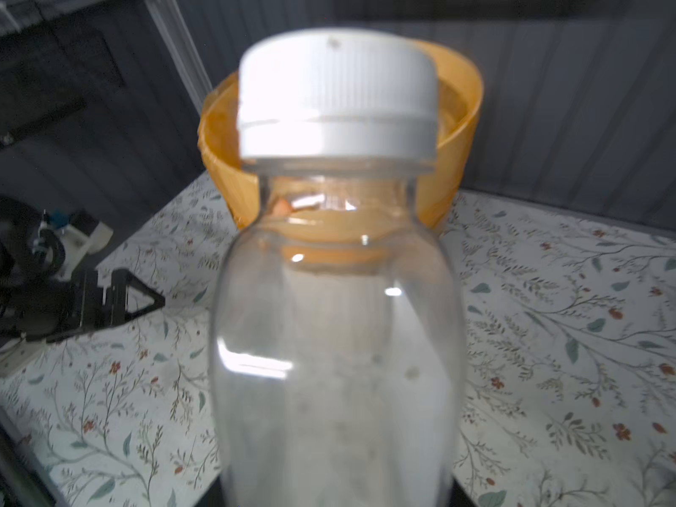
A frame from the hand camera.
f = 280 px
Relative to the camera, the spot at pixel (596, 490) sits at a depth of 11.9in.
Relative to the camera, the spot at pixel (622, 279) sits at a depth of 16.9in.
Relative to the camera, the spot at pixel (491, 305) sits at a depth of 17.1in.
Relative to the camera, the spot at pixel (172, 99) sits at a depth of 28.5in.
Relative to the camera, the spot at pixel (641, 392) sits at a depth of 13.6in.
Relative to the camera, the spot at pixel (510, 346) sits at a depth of 15.6in.
